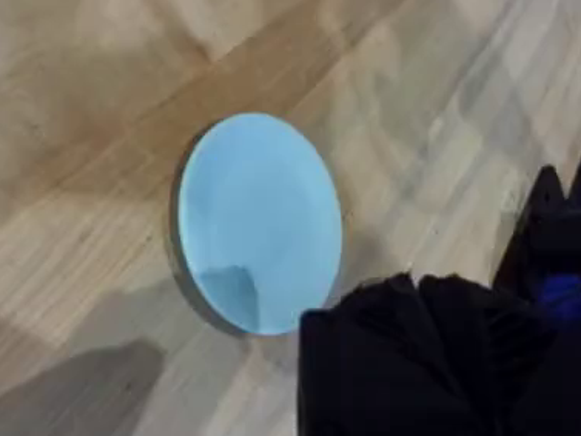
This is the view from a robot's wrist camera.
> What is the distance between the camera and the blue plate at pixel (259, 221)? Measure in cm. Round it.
29 cm
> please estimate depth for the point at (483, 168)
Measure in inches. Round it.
20 in
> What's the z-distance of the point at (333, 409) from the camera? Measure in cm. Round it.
13 cm
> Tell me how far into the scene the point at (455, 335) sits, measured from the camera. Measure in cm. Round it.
16 cm
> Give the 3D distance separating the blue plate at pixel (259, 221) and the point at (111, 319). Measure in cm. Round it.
9 cm
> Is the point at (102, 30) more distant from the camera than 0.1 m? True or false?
true
